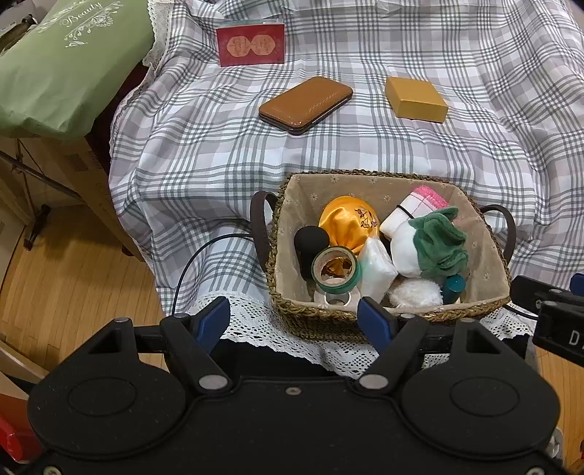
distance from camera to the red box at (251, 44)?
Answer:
43.9 cm, roughly.
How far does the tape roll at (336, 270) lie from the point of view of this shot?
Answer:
I'd estimate 28.7 cm.
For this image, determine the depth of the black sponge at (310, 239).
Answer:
28.5 cm or so.
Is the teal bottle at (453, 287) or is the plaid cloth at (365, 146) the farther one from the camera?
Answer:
I think the plaid cloth.
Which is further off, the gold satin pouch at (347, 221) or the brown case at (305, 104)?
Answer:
Looks like the brown case.
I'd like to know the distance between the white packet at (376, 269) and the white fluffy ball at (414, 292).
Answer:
About 4.6 cm.
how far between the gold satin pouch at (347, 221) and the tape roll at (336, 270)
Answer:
About 5.5 cm, straight-line.
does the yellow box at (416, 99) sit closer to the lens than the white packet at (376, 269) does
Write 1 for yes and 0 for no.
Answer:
0
